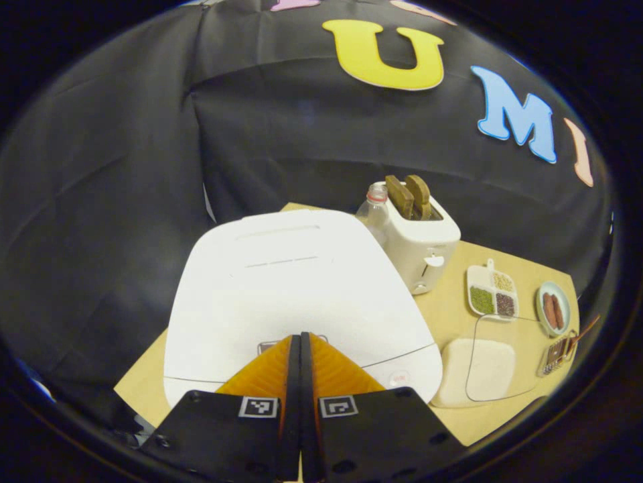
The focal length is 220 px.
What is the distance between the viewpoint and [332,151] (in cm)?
62.4

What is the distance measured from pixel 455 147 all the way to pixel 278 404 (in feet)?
2.330

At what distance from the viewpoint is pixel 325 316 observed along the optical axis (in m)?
0.186

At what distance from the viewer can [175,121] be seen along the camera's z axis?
1.763ft

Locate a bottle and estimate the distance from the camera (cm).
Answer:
(373, 212), 36.3 cm

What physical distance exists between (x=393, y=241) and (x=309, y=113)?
0.515 meters

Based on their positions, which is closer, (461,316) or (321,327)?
(321,327)

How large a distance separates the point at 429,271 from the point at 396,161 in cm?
40.3

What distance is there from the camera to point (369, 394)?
67 millimetres

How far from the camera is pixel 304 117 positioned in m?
0.568

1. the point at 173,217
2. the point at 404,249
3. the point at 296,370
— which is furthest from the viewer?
the point at 173,217

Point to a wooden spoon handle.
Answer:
(586, 329)

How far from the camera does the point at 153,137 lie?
0.480 meters

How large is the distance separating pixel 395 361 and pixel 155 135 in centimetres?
89.2

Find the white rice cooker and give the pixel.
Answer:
[298, 288]

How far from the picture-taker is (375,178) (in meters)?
0.646

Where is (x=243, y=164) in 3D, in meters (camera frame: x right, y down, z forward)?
(-0.292, -0.338, 0.735)

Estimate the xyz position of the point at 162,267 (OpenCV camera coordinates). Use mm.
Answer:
(-607, 112, 653)

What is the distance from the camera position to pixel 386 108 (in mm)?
487

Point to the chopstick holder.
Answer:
(558, 354)

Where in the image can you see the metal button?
(266, 346)

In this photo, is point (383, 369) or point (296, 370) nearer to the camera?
point (296, 370)
